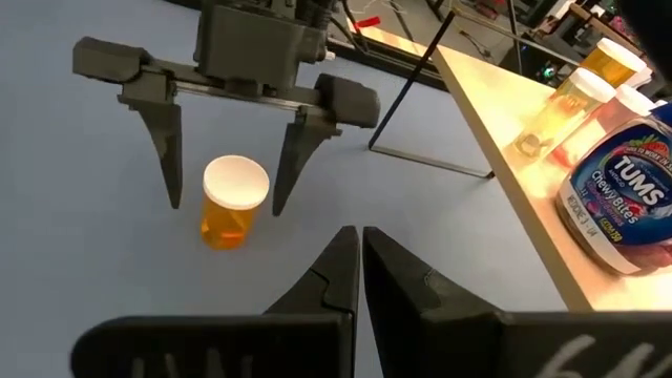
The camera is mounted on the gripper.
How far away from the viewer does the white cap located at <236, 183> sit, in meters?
About 0.237 meters.
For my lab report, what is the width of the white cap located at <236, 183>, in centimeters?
Around 4.4 centimeters, I'd say.
